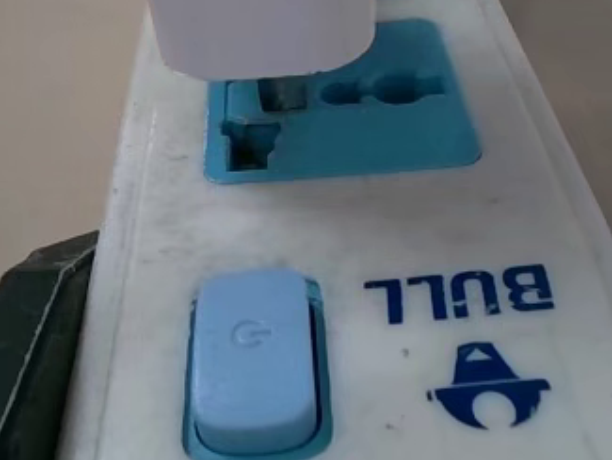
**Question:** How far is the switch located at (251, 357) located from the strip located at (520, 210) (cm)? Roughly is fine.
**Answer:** Looks like 3 cm.

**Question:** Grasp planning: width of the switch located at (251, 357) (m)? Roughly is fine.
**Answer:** 0.01 m wide.

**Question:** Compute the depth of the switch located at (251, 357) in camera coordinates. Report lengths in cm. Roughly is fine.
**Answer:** The depth is 7 cm.

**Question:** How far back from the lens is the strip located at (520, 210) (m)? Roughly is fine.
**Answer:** The depth is 0.08 m.

